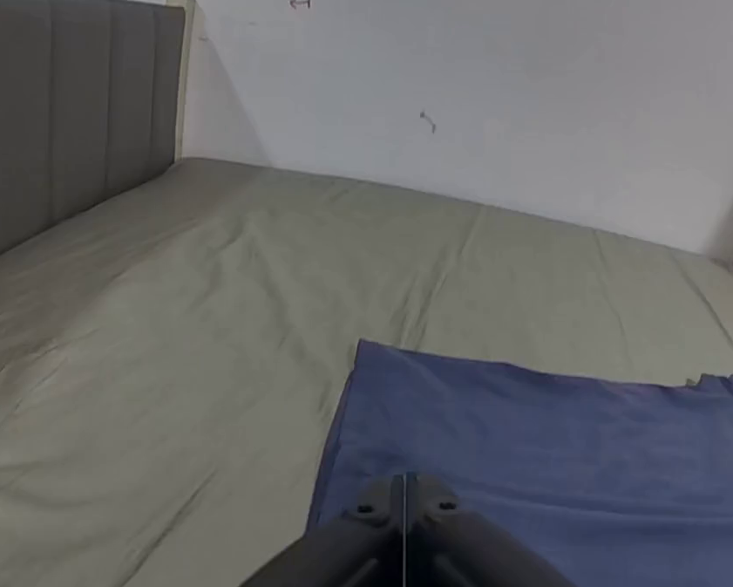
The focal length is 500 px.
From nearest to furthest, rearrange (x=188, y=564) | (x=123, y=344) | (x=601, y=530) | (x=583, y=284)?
(x=188, y=564)
(x=601, y=530)
(x=123, y=344)
(x=583, y=284)

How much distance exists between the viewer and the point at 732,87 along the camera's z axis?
937 millimetres

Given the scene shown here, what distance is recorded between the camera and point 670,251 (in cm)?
108.9

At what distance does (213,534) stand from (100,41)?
0.768 meters

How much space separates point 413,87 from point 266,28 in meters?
0.366

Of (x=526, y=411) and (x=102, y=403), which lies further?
(x=526, y=411)

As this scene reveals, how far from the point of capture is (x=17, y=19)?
481 millimetres

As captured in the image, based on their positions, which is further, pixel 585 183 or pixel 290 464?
pixel 585 183

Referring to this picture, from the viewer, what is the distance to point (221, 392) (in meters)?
0.419

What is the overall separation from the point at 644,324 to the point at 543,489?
0.429 m

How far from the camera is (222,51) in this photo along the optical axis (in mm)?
1042

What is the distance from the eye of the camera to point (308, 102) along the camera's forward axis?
1081mm

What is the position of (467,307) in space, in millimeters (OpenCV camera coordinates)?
(131, 19, 634)

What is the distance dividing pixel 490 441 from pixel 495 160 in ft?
2.754

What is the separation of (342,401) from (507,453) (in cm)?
15.1

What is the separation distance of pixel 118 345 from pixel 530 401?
1.345ft

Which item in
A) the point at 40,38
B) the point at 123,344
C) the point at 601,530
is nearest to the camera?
the point at 601,530

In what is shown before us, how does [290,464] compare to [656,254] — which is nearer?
[290,464]

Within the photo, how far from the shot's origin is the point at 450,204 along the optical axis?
3.513 feet

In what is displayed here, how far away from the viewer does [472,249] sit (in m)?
0.828

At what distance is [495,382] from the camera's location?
48.7 cm

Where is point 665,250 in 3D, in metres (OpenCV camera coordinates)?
(0.739, -0.102, 1.079)

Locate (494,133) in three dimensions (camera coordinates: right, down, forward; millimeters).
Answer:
(292, -368, 1071)
